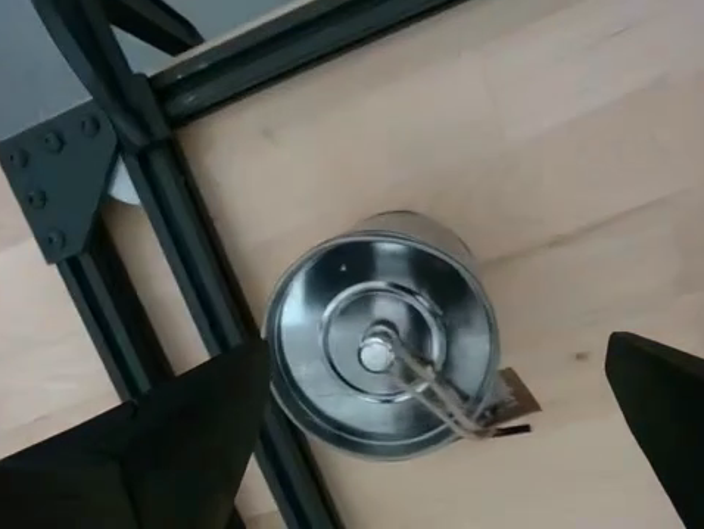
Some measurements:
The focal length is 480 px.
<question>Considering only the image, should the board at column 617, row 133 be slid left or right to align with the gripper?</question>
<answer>Left.</answer>
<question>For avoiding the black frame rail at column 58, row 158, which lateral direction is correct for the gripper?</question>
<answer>Right.</answer>
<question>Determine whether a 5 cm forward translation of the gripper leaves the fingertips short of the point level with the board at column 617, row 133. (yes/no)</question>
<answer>Yes.</answer>
